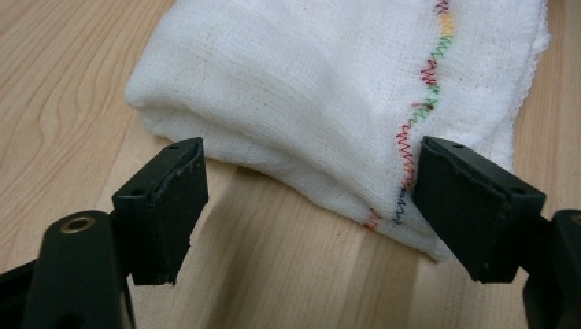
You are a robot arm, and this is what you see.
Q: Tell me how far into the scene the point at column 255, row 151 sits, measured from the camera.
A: The camera is 10.3 cm from the point at column 255, row 151.
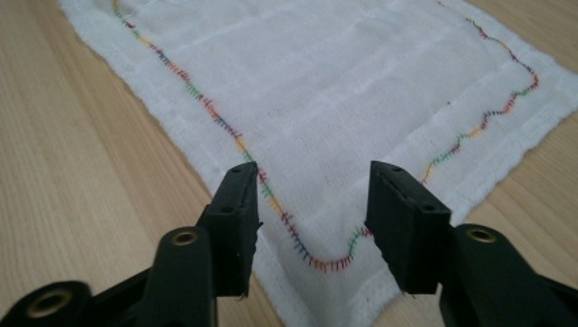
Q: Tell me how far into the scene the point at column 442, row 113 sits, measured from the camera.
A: The camera is 18.9 cm from the point at column 442, row 113.
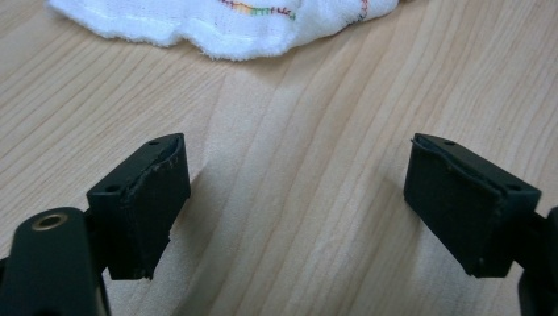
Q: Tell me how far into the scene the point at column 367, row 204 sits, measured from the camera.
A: The camera is 10.1 cm from the point at column 367, row 204.
